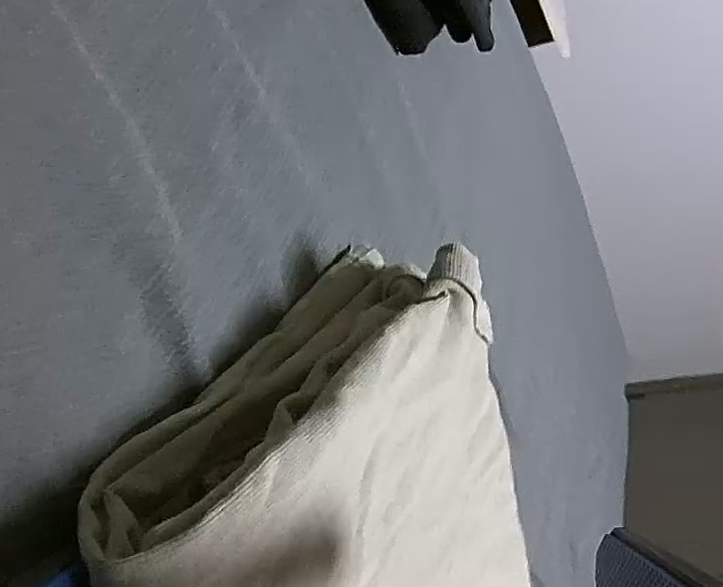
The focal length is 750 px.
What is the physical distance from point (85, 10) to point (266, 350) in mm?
85

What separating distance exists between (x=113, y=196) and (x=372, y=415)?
0.240 feet

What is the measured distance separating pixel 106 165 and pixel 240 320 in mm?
48

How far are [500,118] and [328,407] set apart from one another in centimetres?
29.0

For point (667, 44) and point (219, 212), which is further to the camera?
point (667, 44)

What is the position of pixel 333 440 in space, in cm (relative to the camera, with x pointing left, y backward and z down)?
(0.6, -15.1, 3.0)

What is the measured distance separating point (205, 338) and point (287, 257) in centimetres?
4.0

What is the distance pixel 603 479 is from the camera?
0.579 meters

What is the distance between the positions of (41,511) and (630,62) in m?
1.856

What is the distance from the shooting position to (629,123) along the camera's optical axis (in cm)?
184.2

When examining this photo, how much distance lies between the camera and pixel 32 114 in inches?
4.57

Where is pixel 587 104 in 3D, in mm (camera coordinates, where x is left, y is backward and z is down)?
(-580, -1830, -495)

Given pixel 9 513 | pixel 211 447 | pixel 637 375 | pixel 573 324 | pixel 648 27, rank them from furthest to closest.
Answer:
1. pixel 637 375
2. pixel 648 27
3. pixel 573 324
4. pixel 211 447
5. pixel 9 513

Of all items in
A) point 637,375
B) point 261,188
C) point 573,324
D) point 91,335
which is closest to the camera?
point 91,335

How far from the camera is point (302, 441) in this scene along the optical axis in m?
0.144

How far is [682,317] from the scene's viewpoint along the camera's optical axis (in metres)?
2.372

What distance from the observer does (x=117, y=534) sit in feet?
0.373

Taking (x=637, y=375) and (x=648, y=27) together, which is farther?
(x=637, y=375)

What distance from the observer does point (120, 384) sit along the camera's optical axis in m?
0.128

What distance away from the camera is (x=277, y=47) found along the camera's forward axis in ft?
0.642

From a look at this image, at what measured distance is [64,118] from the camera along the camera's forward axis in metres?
0.123

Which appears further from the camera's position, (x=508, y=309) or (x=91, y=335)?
(x=508, y=309)

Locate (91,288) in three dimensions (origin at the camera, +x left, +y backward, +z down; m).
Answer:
(0.047, -0.125, -0.001)
